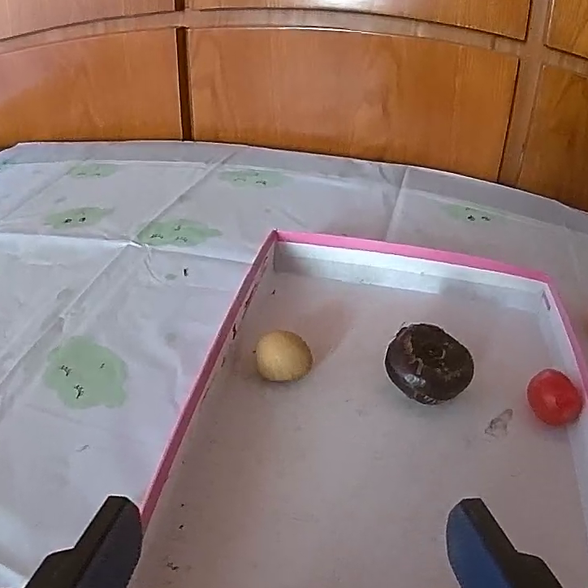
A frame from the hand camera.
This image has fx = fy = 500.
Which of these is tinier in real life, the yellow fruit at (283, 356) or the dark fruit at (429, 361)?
yellow fruit
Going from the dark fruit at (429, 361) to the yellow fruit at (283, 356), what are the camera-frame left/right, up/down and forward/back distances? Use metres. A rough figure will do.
left: 0.07, up: 0.00, forward: 0.01
